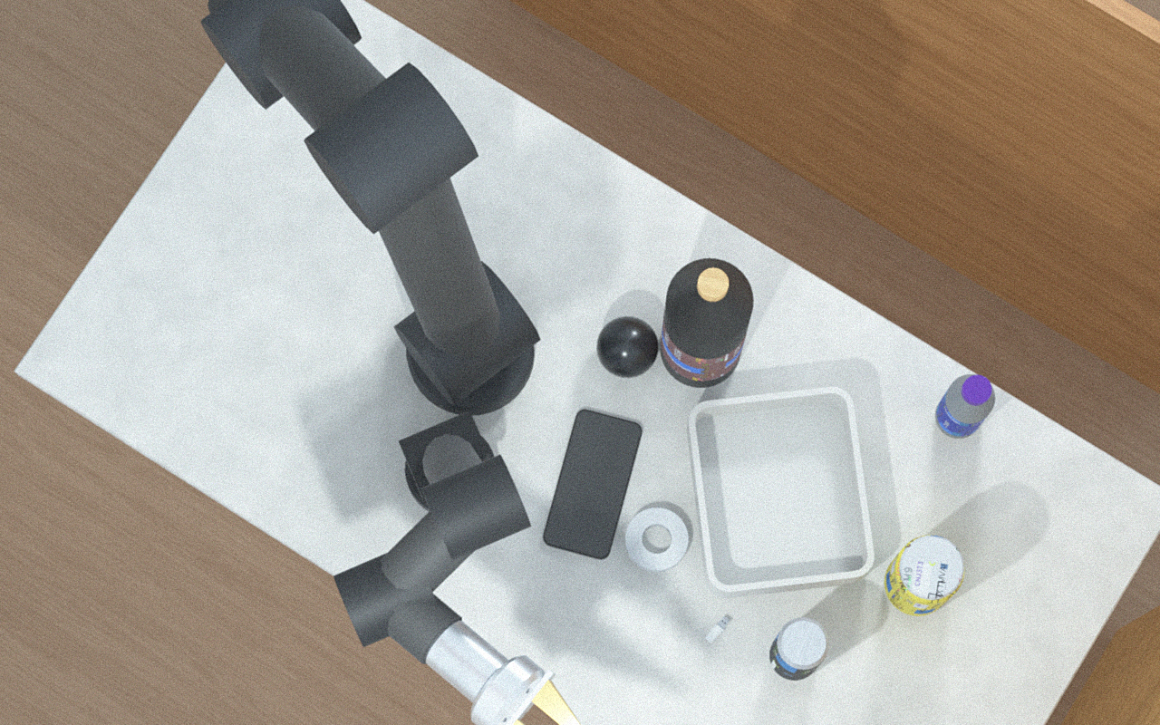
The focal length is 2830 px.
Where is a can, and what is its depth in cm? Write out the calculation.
Location: (798, 649)
Edges: (777, 634), (820, 663)
Size in pixels = √((820 - 777)² + (663 - 634)²) = 52 px
Actual size ≈ 5.2 cm
Distance = focal length · actual size / size in pixels = 2830 · 5.2 / 52 = 283.0 cm
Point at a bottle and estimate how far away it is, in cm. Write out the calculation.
Location: (965, 406)
Edges: (946, 392), (984, 420)
Size in pixels = √((984 - 946)² + (420 - 392)²) = 47 px
Actual size ≈ 4.9 cm
Distance = focal length · actual size / size in pixels = 2830 · 4.9 / 47 = 295.0 cm
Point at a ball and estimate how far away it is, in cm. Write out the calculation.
Location: (627, 346)
Edges: (596, 347), (658, 347)
Size in pixels = 658 - 596 = 62 px
Actual size ≈ 6.5 cm
Distance = focal length · actual size / size in pixels = 2830 · 6.5 / 62 = 296.7 cm
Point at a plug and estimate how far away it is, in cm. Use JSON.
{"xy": [717, 630], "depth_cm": 299.5}
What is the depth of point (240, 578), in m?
3.904
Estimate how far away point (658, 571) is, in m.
3.011
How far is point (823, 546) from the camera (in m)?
3.021
